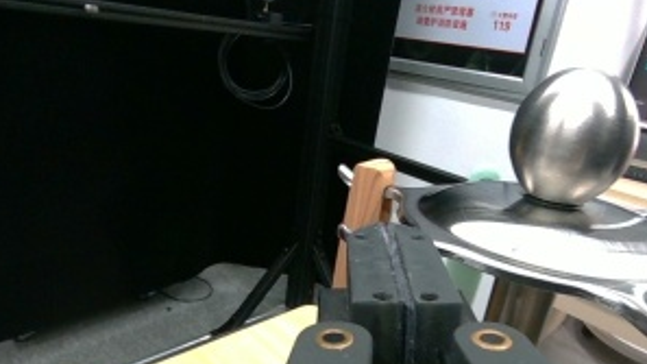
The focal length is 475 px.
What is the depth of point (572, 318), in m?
1.997
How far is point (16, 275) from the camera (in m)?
1.269
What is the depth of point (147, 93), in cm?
131.0
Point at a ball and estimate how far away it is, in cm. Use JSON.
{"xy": [572, 136], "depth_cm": 11.8}
